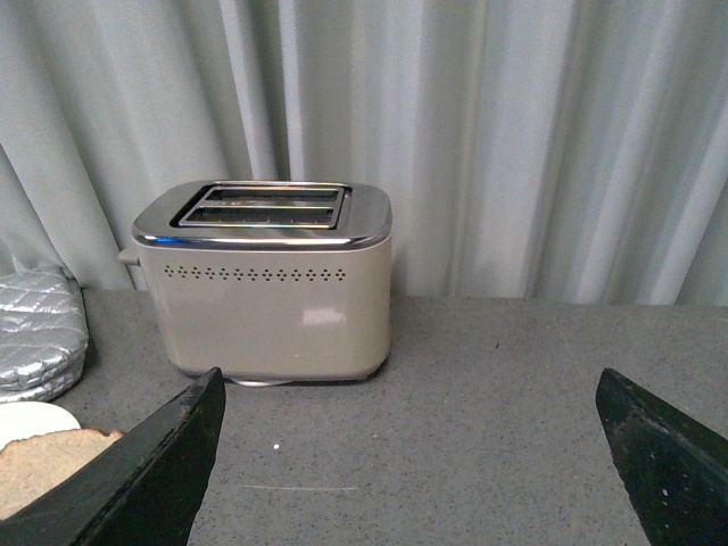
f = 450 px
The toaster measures 9 inches across.
